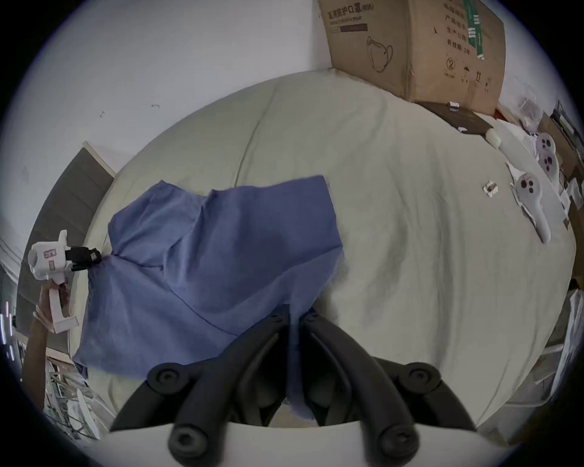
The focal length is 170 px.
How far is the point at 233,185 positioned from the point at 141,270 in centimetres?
20.1

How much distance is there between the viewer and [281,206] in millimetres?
194

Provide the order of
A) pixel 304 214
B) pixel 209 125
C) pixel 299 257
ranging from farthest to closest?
pixel 209 125
pixel 304 214
pixel 299 257

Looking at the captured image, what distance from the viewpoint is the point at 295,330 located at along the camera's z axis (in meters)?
0.09

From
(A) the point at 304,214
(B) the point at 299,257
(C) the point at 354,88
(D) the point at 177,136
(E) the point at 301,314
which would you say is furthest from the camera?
(D) the point at 177,136

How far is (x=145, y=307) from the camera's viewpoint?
173 millimetres

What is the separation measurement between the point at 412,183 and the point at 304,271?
0.17m

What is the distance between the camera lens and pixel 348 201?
7.33 inches

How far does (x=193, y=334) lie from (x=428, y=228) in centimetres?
27.3

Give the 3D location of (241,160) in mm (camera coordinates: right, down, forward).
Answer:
(-86, -124, 274)

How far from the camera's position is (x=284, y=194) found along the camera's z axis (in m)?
0.20

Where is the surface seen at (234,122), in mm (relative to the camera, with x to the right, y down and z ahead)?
(-150, -292, 384)

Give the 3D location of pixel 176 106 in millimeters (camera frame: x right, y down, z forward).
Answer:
(-598, -662, 621)

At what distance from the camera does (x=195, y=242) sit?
0.19 metres

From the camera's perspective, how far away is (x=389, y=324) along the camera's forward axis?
0.12 metres

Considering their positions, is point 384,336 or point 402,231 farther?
point 402,231

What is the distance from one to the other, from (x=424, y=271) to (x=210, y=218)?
0.24 m

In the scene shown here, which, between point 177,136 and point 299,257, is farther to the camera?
point 177,136

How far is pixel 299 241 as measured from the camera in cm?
17.1

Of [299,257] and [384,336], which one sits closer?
[384,336]

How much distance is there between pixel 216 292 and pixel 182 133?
63.7 centimetres

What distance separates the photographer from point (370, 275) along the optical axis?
14.4 centimetres

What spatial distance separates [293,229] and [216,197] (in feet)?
0.40
